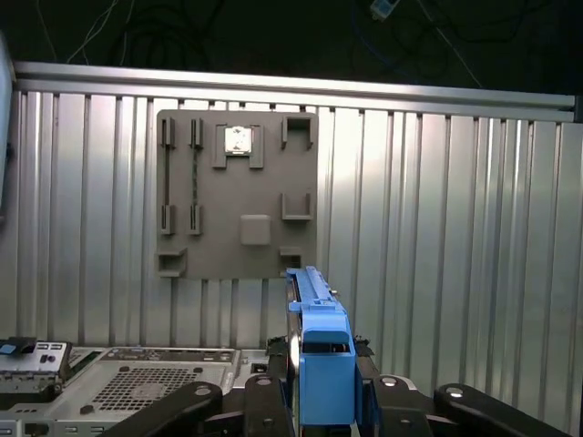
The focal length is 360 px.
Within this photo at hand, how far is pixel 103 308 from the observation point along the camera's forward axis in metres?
0.472

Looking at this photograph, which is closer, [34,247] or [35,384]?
[35,384]

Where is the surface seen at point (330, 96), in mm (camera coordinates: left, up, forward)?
(-52, 169, 481)

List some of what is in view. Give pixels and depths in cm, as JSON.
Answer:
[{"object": "blue-railed disk", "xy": [321, 365], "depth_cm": 13.3}]

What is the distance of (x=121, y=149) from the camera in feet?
1.533

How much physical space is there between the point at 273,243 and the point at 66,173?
28.4cm

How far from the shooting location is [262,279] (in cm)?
48.2

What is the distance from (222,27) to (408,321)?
1213 millimetres

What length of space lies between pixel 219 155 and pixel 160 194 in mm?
91

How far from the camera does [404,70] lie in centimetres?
132.2

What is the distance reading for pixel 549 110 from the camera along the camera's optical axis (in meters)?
0.501

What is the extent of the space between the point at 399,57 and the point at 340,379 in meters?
1.412

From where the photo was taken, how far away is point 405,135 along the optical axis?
1.602ft

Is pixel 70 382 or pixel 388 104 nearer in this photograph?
pixel 70 382

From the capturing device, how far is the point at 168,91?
469 millimetres

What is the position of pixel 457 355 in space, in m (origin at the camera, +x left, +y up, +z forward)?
(-0.233, -0.186, 0.501)

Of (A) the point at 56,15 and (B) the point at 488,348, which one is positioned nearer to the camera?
(B) the point at 488,348

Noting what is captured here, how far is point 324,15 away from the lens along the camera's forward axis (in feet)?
4.245
